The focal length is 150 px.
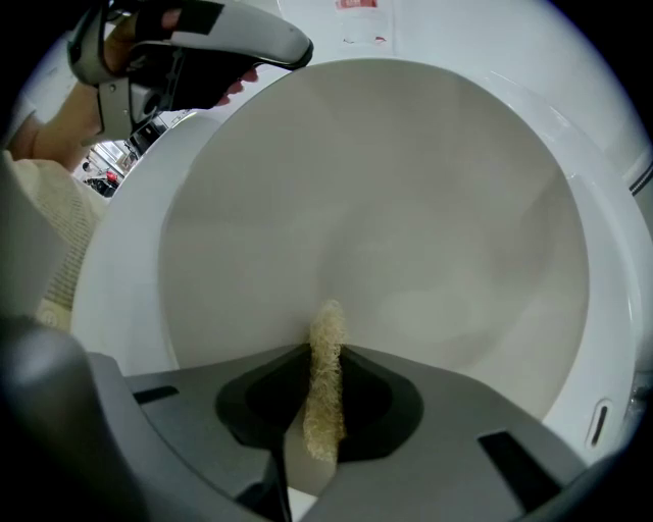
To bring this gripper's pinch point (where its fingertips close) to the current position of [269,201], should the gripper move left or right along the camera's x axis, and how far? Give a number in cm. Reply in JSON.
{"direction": "left", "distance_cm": 3.3}

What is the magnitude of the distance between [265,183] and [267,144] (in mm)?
36

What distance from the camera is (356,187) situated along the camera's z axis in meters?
0.119

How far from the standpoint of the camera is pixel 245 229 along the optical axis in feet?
0.344

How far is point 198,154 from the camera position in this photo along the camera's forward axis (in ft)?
0.345

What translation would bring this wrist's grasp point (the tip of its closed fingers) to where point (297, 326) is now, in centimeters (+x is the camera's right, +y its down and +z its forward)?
(-1.3, -0.7, 0.4)

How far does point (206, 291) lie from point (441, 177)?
21.6 centimetres

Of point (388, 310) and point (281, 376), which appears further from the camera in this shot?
point (388, 310)

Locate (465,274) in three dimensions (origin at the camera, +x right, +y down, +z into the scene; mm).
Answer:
(123, 8, 106)

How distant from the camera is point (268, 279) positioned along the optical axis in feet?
0.356

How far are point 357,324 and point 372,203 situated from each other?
10.0 cm

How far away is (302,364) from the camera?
0.294 feet

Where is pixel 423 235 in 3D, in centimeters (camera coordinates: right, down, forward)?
(8.3, -2.5, 11.3)

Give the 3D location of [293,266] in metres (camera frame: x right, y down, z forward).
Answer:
(-0.023, 0.001, 0.114)

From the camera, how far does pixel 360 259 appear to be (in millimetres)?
121

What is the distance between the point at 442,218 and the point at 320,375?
0.153 meters

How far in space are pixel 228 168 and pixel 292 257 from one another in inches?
3.69

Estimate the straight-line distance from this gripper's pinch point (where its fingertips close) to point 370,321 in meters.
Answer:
0.048

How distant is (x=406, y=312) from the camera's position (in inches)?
4.59

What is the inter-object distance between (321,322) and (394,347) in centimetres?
6.9

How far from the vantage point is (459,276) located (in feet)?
0.353

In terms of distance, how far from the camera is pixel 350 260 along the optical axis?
12.1cm

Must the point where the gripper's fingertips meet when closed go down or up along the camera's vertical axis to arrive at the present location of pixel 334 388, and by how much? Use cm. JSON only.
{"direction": "down", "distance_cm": 2.5}

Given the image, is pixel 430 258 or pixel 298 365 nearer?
pixel 298 365

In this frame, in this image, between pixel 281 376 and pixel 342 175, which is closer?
pixel 281 376
